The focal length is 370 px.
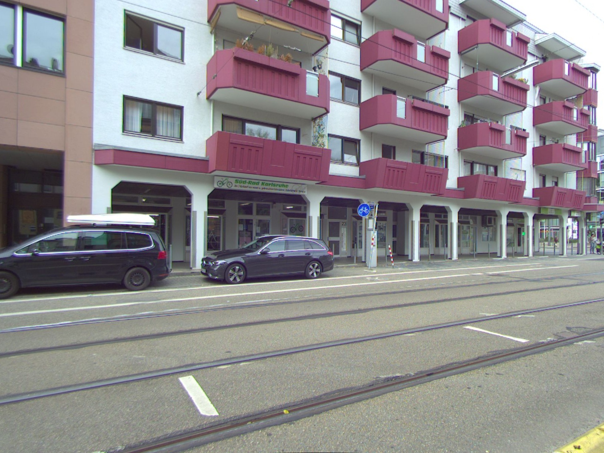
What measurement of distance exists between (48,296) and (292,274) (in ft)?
23.1

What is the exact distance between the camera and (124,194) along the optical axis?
16406 mm

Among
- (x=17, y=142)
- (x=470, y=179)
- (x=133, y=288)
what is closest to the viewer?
(x=133, y=288)

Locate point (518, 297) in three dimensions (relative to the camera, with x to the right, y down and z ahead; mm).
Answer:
(4937, 1548, 8234)

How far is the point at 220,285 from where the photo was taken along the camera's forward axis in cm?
1071

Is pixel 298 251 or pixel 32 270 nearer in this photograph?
pixel 32 270

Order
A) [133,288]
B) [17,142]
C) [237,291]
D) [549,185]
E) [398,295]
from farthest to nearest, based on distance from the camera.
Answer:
1. [549,185]
2. [17,142]
3. [133,288]
4. [237,291]
5. [398,295]

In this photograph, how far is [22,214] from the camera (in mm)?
19879

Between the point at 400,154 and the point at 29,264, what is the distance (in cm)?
1599

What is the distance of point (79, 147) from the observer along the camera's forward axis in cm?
1204

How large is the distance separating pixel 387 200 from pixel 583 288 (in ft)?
34.7

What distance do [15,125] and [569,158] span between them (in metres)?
30.3

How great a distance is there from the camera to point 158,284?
1096cm

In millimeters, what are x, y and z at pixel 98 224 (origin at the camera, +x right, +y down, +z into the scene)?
(-5539, -47, 10433)

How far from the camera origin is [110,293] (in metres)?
9.37

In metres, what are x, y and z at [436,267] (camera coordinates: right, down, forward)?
(5.99, 1.72, 16.18)

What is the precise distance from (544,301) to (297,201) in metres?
14.1

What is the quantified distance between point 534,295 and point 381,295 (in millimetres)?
3639

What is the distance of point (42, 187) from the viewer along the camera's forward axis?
17817mm

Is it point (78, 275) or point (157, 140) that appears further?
point (157, 140)

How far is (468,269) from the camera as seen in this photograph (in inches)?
578

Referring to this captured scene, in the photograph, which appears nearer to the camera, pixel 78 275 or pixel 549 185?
pixel 78 275

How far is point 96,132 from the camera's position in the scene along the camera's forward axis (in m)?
12.3
